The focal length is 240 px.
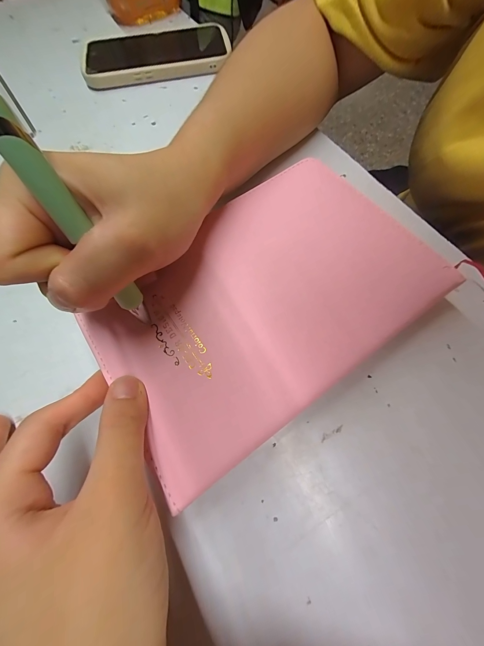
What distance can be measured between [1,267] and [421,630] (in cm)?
23.6

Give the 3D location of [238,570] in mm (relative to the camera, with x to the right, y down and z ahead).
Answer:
(-2, 119, 116)

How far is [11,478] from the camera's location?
9.1 cm

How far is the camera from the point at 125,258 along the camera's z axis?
3.88 inches

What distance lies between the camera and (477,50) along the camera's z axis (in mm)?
148

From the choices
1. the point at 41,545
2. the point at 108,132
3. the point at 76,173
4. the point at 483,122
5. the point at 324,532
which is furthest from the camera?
the point at 108,132

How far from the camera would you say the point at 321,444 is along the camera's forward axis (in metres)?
0.138

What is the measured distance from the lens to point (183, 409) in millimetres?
127

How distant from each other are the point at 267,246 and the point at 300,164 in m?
0.077

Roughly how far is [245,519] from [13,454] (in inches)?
4.35

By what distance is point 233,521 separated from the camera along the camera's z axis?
0.419 feet

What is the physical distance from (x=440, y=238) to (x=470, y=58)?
0.352 feet

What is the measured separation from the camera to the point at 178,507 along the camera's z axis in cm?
11.1

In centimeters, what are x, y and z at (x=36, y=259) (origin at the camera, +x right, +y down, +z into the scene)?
(-8.2, -2.5, 9.6)

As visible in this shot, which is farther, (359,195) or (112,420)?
(359,195)

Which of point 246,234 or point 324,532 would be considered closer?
point 324,532

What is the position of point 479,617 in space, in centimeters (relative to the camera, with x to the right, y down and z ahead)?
(11.1, 13.8, 11.3)

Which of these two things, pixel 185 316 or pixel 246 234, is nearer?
pixel 185 316

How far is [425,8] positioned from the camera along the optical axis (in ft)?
0.532

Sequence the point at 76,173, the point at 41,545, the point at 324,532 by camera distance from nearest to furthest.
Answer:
the point at 41,545 < the point at 76,173 < the point at 324,532

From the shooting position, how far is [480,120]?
15.5 centimetres

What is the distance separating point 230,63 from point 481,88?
0.164 meters

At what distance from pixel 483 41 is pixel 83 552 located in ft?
1.031
